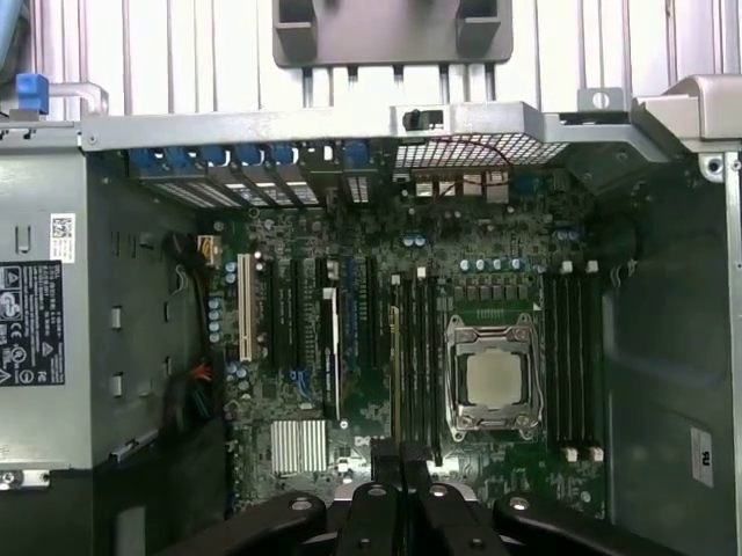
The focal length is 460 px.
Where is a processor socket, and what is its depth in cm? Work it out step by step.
Location: (493, 388)
Edge pixels: (492, 327), (494, 429)
Size in pixels = √((494 − 492)² + (429 − 327)²) = 102 px
Actual size ≈ 8.2 cm
Distance from the camera = focal length × actual size ÷ size in pixels = 460 × 8.2 ÷ 102 = 37.0 cm
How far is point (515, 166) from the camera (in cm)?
34.2
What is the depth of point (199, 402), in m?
0.343
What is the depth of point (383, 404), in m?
0.376
